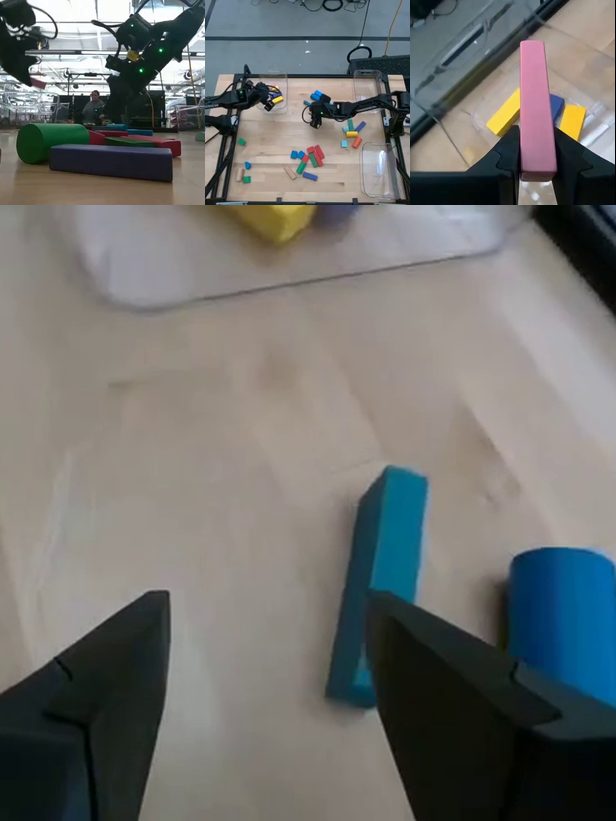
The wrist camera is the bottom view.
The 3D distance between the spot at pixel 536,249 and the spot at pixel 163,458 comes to 0.240 m.
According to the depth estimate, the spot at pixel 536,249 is 0.310 m from the camera.
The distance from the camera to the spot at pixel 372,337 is 0.243 m.
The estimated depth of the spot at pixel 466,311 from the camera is 0.270 m.
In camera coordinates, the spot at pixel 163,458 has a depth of 0.186 m.
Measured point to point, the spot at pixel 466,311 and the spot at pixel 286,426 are 0.117 m apart.
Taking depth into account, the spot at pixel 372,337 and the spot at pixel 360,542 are 0.103 m apart.
